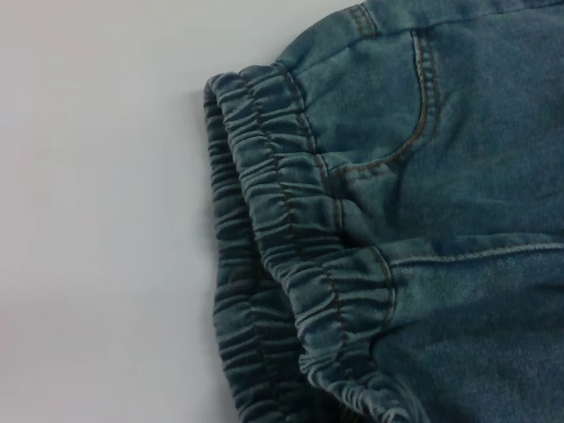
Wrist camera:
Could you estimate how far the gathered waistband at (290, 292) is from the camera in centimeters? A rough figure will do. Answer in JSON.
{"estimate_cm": 29}
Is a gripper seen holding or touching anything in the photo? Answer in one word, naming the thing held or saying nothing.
Nothing
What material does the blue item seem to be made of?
Denim fabric
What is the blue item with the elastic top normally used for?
It is worn as clothing on the lower body.
